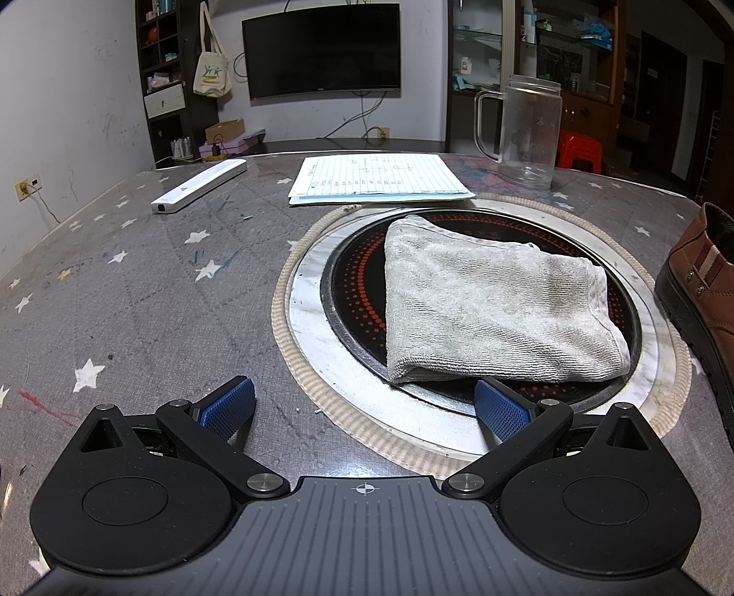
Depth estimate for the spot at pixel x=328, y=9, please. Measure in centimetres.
roughly 154.9 cm

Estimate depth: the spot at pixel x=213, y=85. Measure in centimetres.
roughly 180.5 cm

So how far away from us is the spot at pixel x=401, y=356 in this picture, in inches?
roughly 6.3 in

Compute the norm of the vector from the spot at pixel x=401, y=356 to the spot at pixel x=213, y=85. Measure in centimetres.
roughly 244.0 cm

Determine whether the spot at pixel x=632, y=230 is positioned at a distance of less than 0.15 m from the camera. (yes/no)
no

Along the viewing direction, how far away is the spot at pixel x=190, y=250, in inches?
roughly 10.5 in

